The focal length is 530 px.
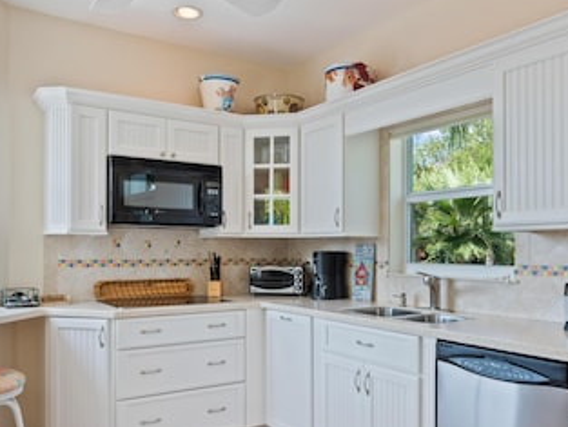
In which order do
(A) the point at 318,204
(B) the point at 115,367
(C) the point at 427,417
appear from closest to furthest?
(C) the point at 427,417 < (B) the point at 115,367 < (A) the point at 318,204

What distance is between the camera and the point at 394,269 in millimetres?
3390

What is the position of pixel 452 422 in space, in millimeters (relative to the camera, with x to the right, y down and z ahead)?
(713, 884, 2170)

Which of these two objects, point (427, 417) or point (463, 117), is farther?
point (463, 117)

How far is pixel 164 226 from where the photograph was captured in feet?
11.6

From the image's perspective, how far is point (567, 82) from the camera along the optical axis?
86.5 inches

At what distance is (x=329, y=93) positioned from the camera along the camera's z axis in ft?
11.4

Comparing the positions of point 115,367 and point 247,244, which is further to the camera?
point 247,244

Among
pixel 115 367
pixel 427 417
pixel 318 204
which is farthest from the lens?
pixel 318 204

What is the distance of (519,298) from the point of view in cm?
261

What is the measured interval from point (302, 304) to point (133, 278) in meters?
1.20

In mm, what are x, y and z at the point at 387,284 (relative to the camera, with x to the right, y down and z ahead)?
(665, 462, 3380)

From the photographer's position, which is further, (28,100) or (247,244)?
(247,244)

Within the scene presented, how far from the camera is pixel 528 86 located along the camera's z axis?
233cm

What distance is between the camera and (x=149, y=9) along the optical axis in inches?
131

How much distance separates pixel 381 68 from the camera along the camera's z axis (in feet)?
11.5

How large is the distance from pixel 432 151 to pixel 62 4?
93.7 inches

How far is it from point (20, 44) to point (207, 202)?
4.79 feet

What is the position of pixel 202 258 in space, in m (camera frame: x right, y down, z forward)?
(-0.60, 0.34, 3.91)

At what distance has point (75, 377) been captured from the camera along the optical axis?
2.95m

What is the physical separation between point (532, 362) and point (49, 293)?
2.79 meters

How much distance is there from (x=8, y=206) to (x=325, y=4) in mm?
2247

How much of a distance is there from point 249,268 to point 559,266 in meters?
2.26
